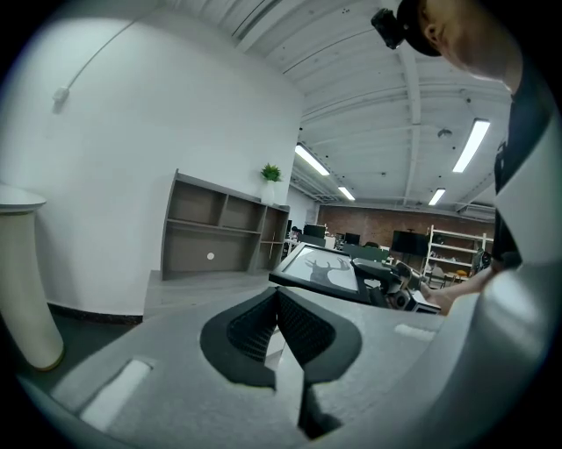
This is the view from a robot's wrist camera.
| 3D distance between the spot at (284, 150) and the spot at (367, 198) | 4.44 m. |
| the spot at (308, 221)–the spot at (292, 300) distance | 5.20 m. |
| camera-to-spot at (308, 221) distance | 5.15 m. |
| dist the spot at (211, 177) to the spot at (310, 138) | 2.32 m. |
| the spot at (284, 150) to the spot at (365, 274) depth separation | 1.02 m. |
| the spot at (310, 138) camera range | 2.34 m. |
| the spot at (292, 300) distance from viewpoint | 0.08 m. |
